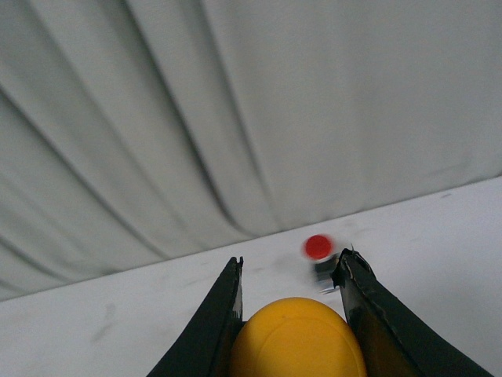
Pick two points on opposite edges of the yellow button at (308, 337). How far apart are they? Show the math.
Real size ≈ 3.0 cm
Opposite edges: (237, 337), (354, 337)
Size in pixels = 354 − 237 = 117 px
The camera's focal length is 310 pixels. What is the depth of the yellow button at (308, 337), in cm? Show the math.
Distance from the camera = focal length × real size ÷ size in pixels = 310 × 3.0 ÷ 117 = 7.9 cm
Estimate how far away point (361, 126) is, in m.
0.380
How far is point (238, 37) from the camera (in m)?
0.308
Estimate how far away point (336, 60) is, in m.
0.329
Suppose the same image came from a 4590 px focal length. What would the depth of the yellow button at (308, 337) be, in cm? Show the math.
Distance from the camera = focal length × real size ÷ size in pixels = 4590 × 3.0 ÷ 117 = 117.7 cm
